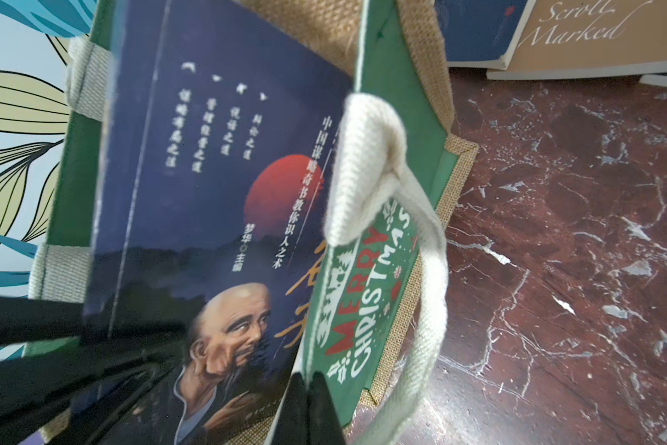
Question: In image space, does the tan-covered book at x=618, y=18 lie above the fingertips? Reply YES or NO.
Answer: YES

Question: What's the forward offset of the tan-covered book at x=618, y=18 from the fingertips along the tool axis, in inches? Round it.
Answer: 7

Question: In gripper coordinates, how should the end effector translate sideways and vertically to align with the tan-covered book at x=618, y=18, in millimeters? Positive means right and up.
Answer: [219, 114]

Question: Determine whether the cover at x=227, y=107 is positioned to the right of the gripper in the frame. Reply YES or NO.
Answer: NO

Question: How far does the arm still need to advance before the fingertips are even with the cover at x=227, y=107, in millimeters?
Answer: 39

